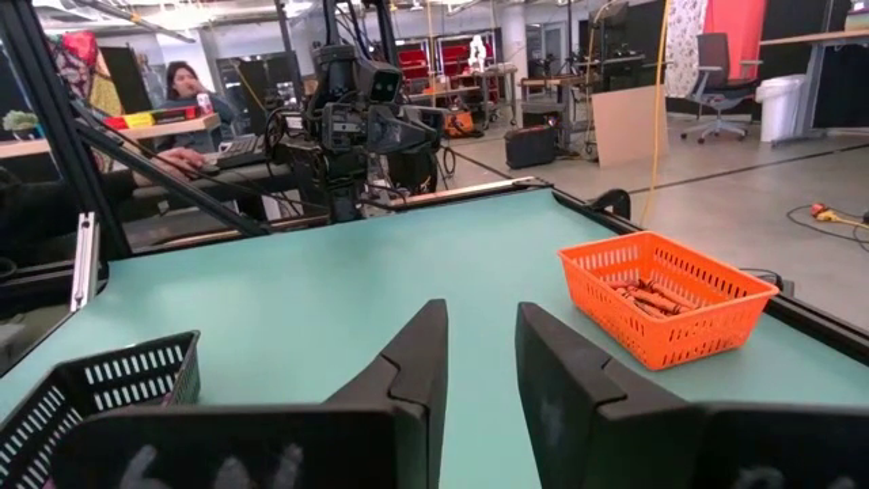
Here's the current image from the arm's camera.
Q1. My fingers vs the slatted orange bin near (680, 338): how far apart, left to right? A rough figure will do.
A1. right: 17 centimeters

Q2. Where's the black slotted bin near (143, 374) relative to you, gripper frame, all three ways? A rough figure will do.
A2. left: 27 centimeters / down: 18 centimeters / forward: 22 centimeters

Q3. How much further along its pointing direction must the tool tip go to reach the level of the slatted orange bin near (680, 338)? A rough figure will do.
A3. 20 centimeters

